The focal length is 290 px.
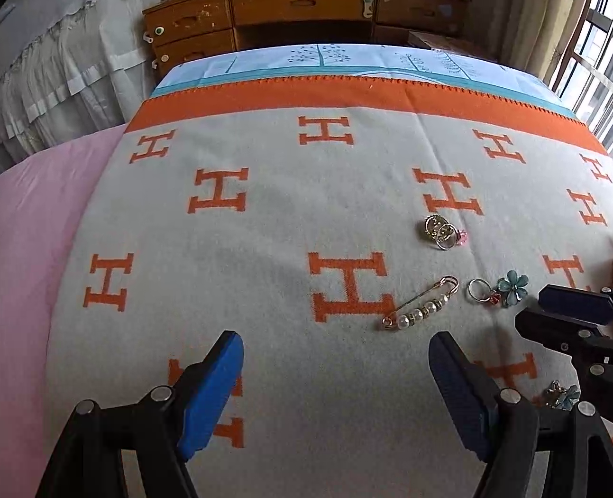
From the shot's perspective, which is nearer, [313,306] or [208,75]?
[313,306]

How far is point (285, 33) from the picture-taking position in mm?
863

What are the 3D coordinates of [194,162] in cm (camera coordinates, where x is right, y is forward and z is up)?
(-9.8, 23.1, 7.4)

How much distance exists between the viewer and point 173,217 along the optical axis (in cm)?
20.1

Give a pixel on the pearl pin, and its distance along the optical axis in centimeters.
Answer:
(422,304), 15.5 centimeters

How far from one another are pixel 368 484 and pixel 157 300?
16.1 centimetres

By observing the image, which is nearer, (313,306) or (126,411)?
(126,411)

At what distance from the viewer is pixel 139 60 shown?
2.786ft

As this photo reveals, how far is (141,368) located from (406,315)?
15.8 centimetres

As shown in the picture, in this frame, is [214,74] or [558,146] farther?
[214,74]

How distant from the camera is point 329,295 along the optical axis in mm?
162

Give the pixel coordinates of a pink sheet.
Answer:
[12,242]

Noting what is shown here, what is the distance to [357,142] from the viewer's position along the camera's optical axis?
230 mm

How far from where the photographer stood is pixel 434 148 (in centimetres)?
22.5

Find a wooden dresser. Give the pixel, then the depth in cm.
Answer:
(306, 10), 75.0 cm

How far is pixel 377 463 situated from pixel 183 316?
135 millimetres

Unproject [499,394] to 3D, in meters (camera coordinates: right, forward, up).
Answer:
(0.056, 0.064, -0.043)

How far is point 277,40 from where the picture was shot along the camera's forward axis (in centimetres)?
89.4

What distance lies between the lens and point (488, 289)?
155 millimetres

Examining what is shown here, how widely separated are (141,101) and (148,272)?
117.4 cm
